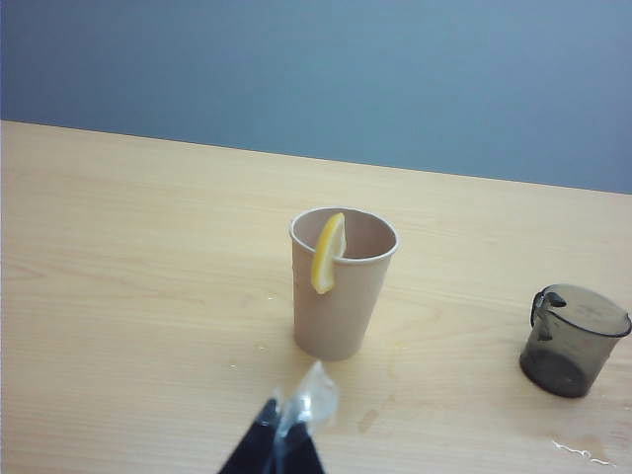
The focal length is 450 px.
Is the beige paper cup located at (341, 285) more remote from the camera than point (233, 281)? (Y/N) N.
Compare the depth of point (531, 55) and point (159, 282); which is closer to the camera? Point (159, 282).
Depth of point (603, 99) from the viewer? Around 67.2 cm.
Hey, which is nearer the camera, point (446, 147) or point (439, 304)? Point (439, 304).
Depth to point (490, 40), please. Around 63.1 cm.
How long would a straight line from point (159, 282) to the beige paper cup located at (341, 285) be? Around 18.1 cm.
